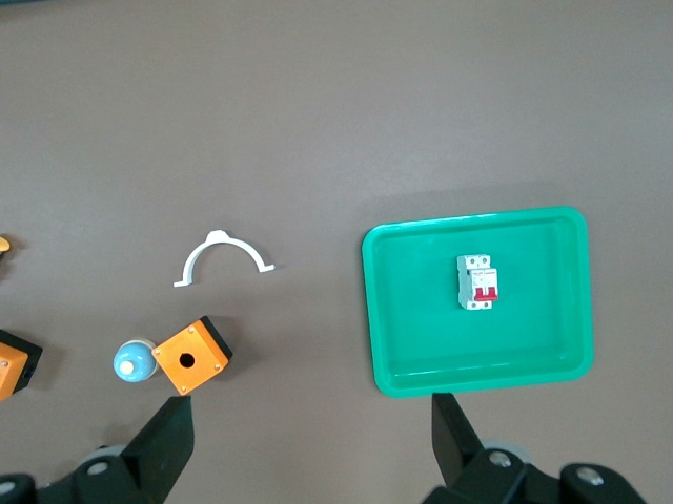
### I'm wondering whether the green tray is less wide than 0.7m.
yes

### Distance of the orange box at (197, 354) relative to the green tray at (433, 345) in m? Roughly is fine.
0.35

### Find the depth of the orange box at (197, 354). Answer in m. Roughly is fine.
0.56

